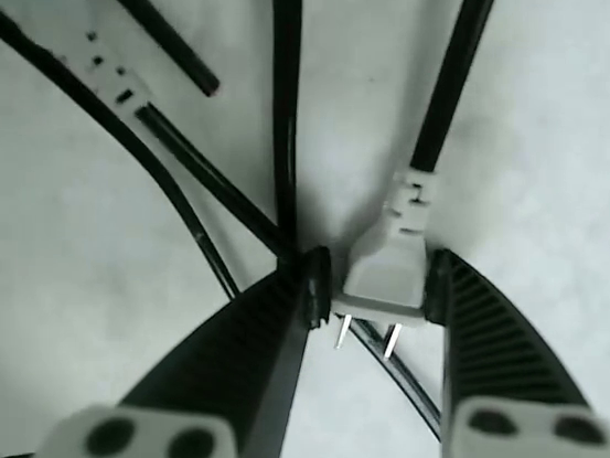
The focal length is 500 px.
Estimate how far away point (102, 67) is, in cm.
10.4
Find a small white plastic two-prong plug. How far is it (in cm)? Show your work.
Location: (383, 288)
Opposite edges: (349, 259), (426, 265)
Size in the image = √((426 − 349)² + (265 − 259)²) = 77 px
Real size ≈ 1.8 cm
Distance = focal length × real size ÷ size in the image = 500 × 1.8 ÷ 77 = 11.7 cm
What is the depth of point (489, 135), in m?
0.10
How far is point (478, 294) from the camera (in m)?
0.11
